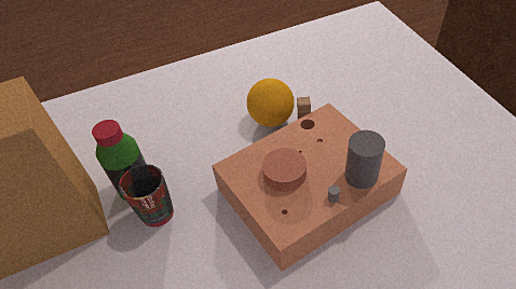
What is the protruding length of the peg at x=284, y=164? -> 17 mm.
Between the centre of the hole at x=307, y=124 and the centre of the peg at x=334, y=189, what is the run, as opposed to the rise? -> 118 mm.
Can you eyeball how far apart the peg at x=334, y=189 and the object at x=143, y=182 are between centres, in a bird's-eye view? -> 214 mm.
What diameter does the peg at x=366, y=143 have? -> 38 mm.
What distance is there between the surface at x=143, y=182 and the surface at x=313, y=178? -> 204 mm.
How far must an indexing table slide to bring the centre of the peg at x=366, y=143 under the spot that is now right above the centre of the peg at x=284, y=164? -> 88 mm.
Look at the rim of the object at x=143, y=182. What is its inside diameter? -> 46 mm.
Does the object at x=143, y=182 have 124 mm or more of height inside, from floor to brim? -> No.
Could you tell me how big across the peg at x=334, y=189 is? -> 12 mm.
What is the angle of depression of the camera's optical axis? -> 47 deg.
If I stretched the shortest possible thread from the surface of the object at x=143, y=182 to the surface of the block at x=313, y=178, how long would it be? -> 57 mm.
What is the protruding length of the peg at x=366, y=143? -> 55 mm.
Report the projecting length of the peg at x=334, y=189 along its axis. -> 15 mm.
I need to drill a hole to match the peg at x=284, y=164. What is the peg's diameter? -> 51 mm.
